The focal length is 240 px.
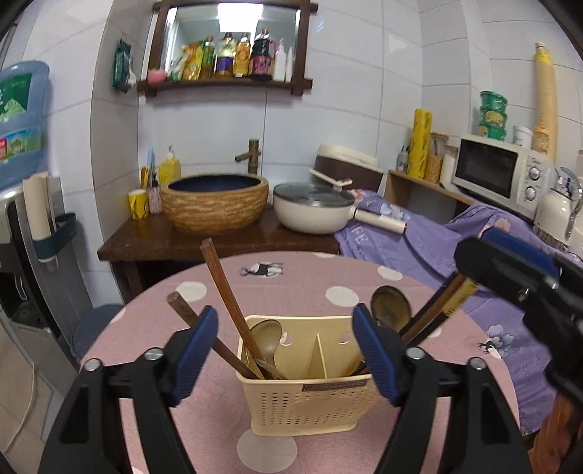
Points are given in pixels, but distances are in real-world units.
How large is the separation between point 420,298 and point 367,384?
1.352ft

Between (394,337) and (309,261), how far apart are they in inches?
20.99

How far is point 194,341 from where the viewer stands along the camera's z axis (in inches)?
3.20

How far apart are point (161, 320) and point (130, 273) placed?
0.400 m

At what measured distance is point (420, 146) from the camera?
994 millimetres

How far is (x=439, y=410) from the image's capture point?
226 millimetres

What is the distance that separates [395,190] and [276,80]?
0.880 m

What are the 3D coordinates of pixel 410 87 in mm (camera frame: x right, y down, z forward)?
(696, -870, 1027)

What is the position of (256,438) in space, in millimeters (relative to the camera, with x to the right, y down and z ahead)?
(-41, 245, 204)

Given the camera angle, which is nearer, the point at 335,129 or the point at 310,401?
the point at 310,401

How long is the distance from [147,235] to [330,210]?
61.3 cm

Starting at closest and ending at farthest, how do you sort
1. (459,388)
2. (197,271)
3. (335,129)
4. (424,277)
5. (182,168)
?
1. (459,388)
2. (197,271)
3. (424,277)
4. (182,168)
5. (335,129)

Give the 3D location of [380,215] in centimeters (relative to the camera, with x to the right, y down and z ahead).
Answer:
(29.3, -7.1, 72.9)

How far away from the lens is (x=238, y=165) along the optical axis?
3.373 ft

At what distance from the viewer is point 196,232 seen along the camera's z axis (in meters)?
0.694

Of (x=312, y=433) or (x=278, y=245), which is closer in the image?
(x=312, y=433)

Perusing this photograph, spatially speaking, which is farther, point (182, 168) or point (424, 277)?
point (182, 168)

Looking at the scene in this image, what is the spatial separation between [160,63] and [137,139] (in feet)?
1.255

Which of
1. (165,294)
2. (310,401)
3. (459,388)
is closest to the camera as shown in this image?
(459,388)

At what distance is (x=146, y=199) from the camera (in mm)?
829

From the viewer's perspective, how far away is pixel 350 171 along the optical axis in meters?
0.897

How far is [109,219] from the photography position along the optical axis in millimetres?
652

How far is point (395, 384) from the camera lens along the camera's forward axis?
0.204ft
